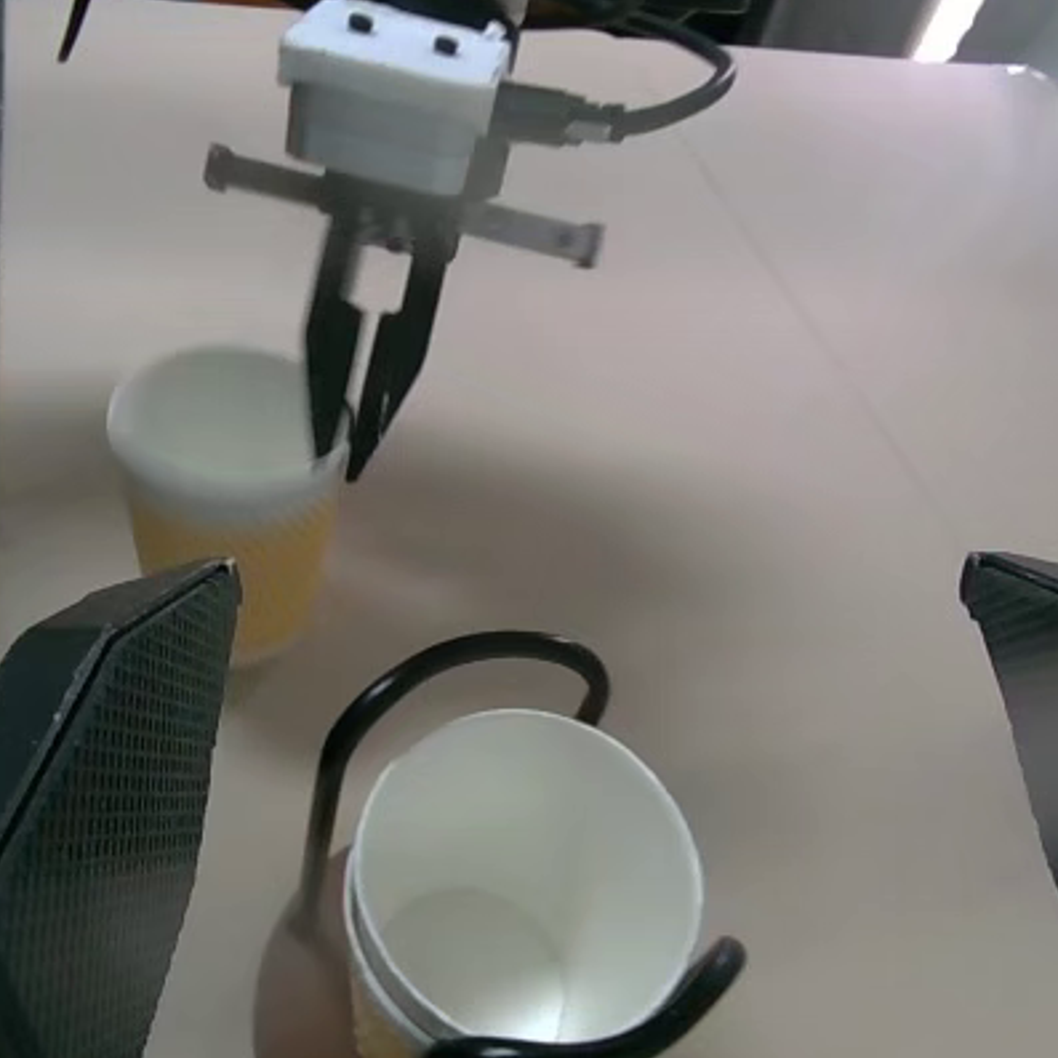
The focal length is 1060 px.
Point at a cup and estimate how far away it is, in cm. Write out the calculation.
Position in the image: (225, 478)
Edge pixels: (131, 529), (340, 475)
Apparent size = √((340 - 131)² + (529 - 475)²) = 216 px
Physical size ≈ 6.2 cm
Depth = focal length × physical size / apparent size = 1060 × 6.2 / 216 = 30.4 cm
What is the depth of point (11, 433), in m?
0.394
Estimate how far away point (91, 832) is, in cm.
6.9
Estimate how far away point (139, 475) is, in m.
0.283
